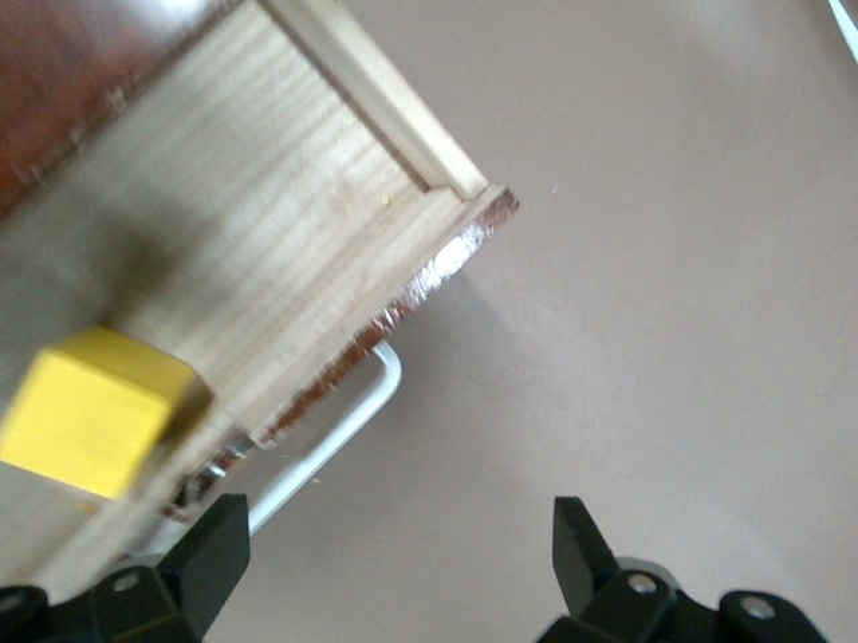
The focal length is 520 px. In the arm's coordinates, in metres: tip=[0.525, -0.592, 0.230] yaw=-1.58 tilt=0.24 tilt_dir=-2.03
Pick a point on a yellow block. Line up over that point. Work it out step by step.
Yellow block: at (97, 401)
Where the gripper would land: (368, 410)
Gap right in the picture: about -0.108 m
Gap up in the picture: about 0.029 m
Picture right, in the arm's axes = (cos(yaw), sin(yaw)) = (cos(-1.58), sin(-1.58)) = (-0.009, -1.000)
Picture up, in the arm's axes = (-sin(yaw), cos(yaw)) = (1.000, -0.009)
Move = gap right * picture right + gap up * picture up = -0.108 * (-0.009, -1.000) + 0.029 * (1.000, -0.009) = (0.030, 0.108) m
New position = tip + move = (0.525, -0.592) + (0.030, 0.108) = (0.555, -0.484) m
Distance to move = sqrt(0.030^2 + 0.108^2) = 0.112 m
Lined up to begin with (within 0.02 m)? 0.112 >= 0.02, so no
